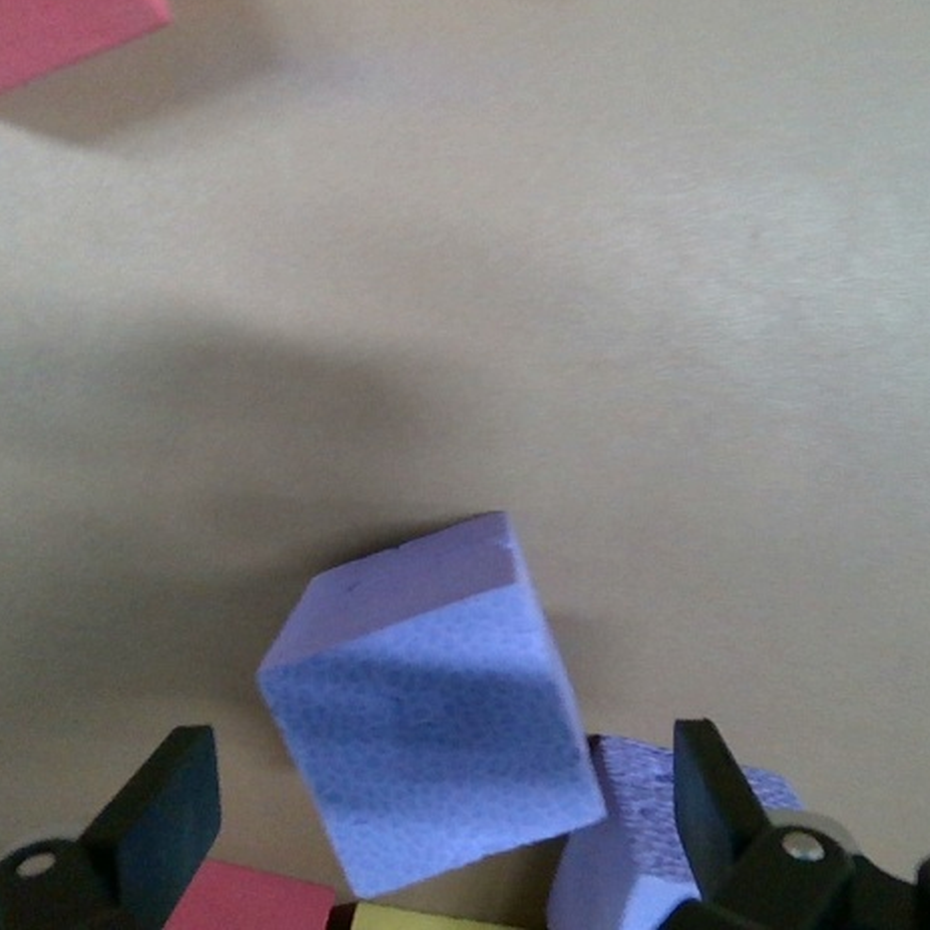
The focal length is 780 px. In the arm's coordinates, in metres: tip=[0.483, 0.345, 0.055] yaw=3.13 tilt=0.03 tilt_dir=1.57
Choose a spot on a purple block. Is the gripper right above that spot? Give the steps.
Purple block: at (421, 700)
Where the gripper would land: (448, 734)
Error right in the image ≈ -0.006 m
Error up in the image ≈ 0.009 m
Image right, in the arm's axes = (cos(yaw), sin(yaw)) = (cos(3.13), sin(3.13)) = (-1.000, 0.012)
Image up, in the arm's axes = (-sin(yaw), cos(yaw)) = (-0.012, -1.000)
Move = error right × image right + error up × image up = -0.006 × (-1.000, 0.012) + 0.009 × (-0.012, -1.000) = (0.006, -0.009) m
Target = tip + move = (0.483, 0.345) + (0.006, -0.009) = (0.489, 0.336) m
Length of the move = √(0.006² + (-0.009)²) = 0.011 m
Lined up (within 0.02 m)? 0.011 < 0.02, so yes
